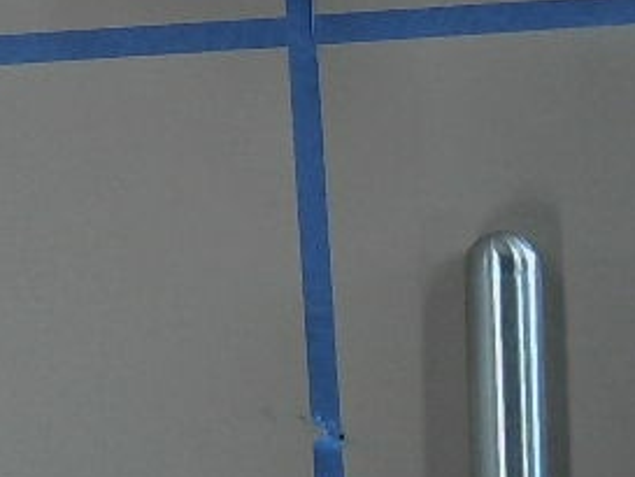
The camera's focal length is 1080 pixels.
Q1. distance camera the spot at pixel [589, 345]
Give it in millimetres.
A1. 373 millimetres

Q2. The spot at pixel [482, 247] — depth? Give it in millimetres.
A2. 356 millimetres

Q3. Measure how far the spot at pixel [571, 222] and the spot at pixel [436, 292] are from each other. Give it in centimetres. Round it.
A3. 5 centimetres

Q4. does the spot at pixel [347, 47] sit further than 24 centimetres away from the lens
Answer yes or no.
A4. yes

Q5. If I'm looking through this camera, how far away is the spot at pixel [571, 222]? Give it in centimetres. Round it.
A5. 37 centimetres

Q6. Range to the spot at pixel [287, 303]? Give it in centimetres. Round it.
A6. 36 centimetres

